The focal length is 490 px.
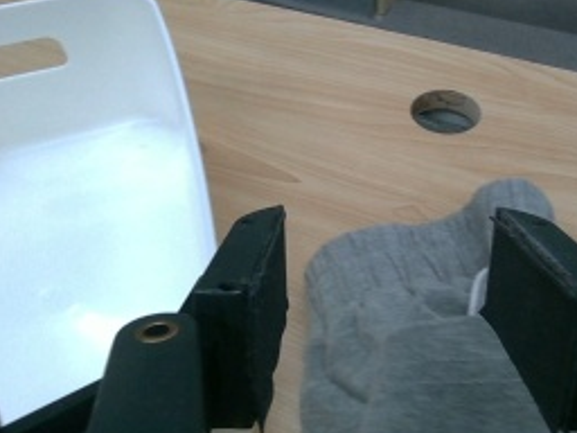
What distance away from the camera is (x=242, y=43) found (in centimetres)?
42.3

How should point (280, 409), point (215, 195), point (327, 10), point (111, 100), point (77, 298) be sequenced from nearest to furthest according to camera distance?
point (280, 409) → point (77, 298) → point (215, 195) → point (111, 100) → point (327, 10)

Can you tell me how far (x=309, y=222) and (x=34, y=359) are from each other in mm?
157

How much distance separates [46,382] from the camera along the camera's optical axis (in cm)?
24.9

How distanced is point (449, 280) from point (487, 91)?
20.0 cm

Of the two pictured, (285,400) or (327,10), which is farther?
(327,10)

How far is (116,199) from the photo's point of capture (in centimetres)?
32.2

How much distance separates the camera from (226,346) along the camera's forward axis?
73 mm

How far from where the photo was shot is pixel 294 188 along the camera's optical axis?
30.9 cm

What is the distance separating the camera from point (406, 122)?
1.099 ft

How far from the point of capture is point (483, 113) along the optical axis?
33.2cm

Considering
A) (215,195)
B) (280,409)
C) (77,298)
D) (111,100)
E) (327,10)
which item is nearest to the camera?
(280,409)

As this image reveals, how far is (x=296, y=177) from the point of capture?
31.5cm

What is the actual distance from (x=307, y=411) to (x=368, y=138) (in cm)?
19.1

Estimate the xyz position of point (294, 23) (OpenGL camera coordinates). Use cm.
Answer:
(0.6, 17.1, -43.5)

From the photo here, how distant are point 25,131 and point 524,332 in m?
0.366

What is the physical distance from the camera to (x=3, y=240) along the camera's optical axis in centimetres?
31.2

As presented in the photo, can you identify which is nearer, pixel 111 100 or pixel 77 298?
pixel 77 298

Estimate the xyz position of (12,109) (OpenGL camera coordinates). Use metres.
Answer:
(-0.181, 0.071, -0.345)

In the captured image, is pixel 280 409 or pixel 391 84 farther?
pixel 391 84

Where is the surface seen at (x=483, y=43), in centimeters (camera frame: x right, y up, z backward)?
(58.0, 51.3, -139.2)

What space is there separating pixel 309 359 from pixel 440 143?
181 mm

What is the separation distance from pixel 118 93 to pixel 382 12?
54.84 inches
